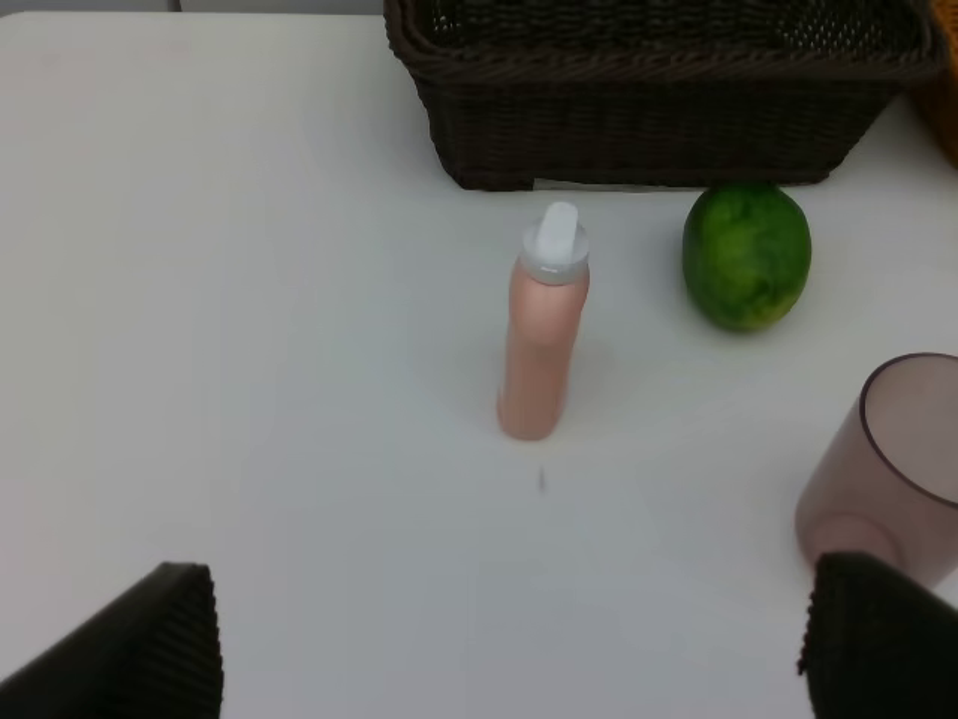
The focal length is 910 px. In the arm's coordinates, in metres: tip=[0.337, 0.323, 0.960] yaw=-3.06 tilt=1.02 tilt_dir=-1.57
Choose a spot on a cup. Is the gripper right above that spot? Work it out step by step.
Cup: at (891, 466)
Where the gripper would land: below the image
Error right in the image ~ 0.158 m
Error up in the image ~ 0.106 m
Image right, in the arm's axes = (cos(yaw), sin(yaw)) = (cos(-3.06), sin(-3.06)) = (-0.997, -0.082)
Image up, in the arm's axes = (-sin(yaw), cos(yaw)) = (0.082, -0.997)
Move = error right * image right + error up * image up = 0.158 * (-0.997, -0.082) + 0.106 * (0.082, -0.997) = (-0.149, -0.119) m
Target = tip + move = (0.337, 0.323) + (-0.149, -0.119) = (0.188, 0.204) m
Distance to move = sqrt((-0.149)**2 + (-0.119)**2) = 0.191 m
Lined up (within 0.02 m)? 0.191 >= 0.02, so no
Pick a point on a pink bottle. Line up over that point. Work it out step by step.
Pink bottle: at (542, 337)
Where the gripper would land: below the image
Error right in the image ~ 0.042 m
Error up in the image ~ 0.174 m
Image right, in the arm's axes = (cos(yaw), sin(yaw)) = (cos(-3.06), sin(-3.06)) = (-0.997, -0.082)
Image up, in the arm's axes = (-sin(yaw), cos(yaw)) = (0.082, -0.997)
Move = error right * image right + error up * image up = 0.042 * (-0.997, -0.082) + 0.174 * (0.082, -0.997) = (-0.028, -0.177) m
Target = tip + move = (0.337, 0.323) + (-0.028, -0.177) = (0.309, 0.146) m
Distance to move = sqrt((-0.028)**2 + (-0.177)**2) = 0.179 m
Lined up already (within 0.02 m)? 0.179 >= 0.02, so no
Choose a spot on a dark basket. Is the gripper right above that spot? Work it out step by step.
Dark basket: at (644, 105)
Where the gripper would land: below the image
Error right in the image ~ 0.106 m
Error up in the image ~ 0.339 m
Image right, in the arm's axes = (cos(yaw), sin(yaw)) = (cos(-3.06), sin(-3.06)) = (-0.997, -0.082)
Image up, in the arm's axes = (-sin(yaw), cos(yaw)) = (0.082, -0.997)
Move = error right * image right + error up * image up = 0.106 * (-0.997, -0.082) + 0.339 * (0.082, -0.997) = (-0.078, -0.347) m
Target = tip + move = (0.337, 0.323) + (-0.078, -0.347) = (0.259, -0.024) m
Distance to move = sqrt((-0.078)**2 + (-0.347)**2) = 0.356 m
Lined up (within 0.02 m)? 0.356 >= 0.02, so no
